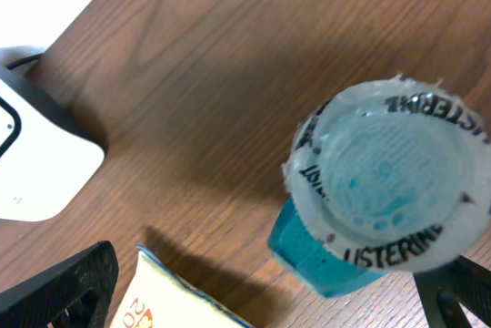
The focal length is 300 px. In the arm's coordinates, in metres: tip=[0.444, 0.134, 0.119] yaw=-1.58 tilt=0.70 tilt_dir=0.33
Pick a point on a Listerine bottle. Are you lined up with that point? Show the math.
Listerine bottle: at (395, 182)
Going straight down, the gripper lands at: (308, 249)
Error right in the picture: about 0.039 m
Error up in the picture: about 0.023 m
Picture right, in the arm's axes = (cos(yaw), sin(yaw)) = (cos(-1.58), sin(-1.58)) = (-0.009, -1.000)
Picture up, in the arm's axes = (-sin(yaw), cos(yaw)) = (1.000, -0.009)
Move = error right * picture right + error up * picture up = 0.039 * (-0.009, -1.000) + 0.023 * (1.000, -0.009) = (0.023, -0.039) m
New position = tip + move = (0.444, 0.134) + (0.023, -0.039) = (0.467, 0.095) m
Length of the move = sqrt(0.023^2 + (-0.039)^2) = 0.045 m
Lined up (within 0.02 m)? 0.045 >= 0.02, so no
